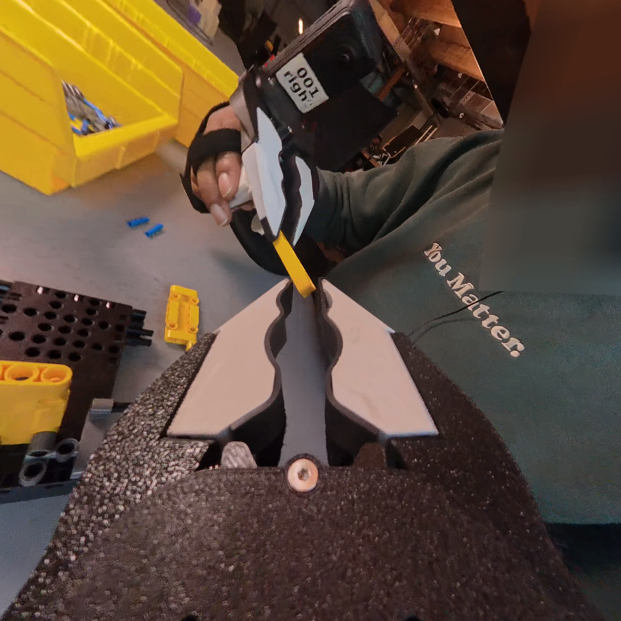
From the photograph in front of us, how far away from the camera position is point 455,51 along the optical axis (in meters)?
4.552

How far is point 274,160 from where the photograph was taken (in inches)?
7.17

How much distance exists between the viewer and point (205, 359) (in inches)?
3.33

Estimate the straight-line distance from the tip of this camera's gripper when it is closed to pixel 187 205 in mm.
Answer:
266

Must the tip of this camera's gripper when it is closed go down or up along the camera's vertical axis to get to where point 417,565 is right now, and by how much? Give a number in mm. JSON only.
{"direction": "down", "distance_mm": 55}

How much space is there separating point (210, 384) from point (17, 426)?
89 millimetres

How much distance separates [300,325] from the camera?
0.331m

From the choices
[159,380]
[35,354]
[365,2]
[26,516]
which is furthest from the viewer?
[365,2]

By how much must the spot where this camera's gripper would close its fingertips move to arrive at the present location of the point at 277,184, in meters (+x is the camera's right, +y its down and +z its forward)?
(-0.022, -0.070, 0.022)

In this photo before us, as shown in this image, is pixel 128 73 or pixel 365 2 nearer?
pixel 365 2

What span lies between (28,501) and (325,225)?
0.430m

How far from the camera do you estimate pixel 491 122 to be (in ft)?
14.850

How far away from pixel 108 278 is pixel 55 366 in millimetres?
147

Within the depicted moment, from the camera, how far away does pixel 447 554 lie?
42 mm

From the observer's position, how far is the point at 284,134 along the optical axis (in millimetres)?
215

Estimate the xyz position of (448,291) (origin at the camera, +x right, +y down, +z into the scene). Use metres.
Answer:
(0.138, -0.019, 0.261)

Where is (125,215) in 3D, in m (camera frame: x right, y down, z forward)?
(-0.183, -0.094, 0.258)

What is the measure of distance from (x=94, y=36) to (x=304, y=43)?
0.863ft

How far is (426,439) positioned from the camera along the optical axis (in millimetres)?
63

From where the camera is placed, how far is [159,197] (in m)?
0.307

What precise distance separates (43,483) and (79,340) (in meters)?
0.071

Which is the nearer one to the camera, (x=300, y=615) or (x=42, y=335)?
(x=300, y=615)

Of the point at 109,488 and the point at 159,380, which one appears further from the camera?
the point at 159,380

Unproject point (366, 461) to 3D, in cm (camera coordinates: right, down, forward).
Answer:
(1.2, 3.3, 5.8)

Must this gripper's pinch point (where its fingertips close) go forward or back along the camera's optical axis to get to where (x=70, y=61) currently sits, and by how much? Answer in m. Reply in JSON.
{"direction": "forward", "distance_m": 0.144}

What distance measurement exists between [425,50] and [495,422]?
7.186m

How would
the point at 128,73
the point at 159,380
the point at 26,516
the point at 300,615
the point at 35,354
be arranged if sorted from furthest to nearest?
the point at 128,73, the point at 35,354, the point at 26,516, the point at 159,380, the point at 300,615
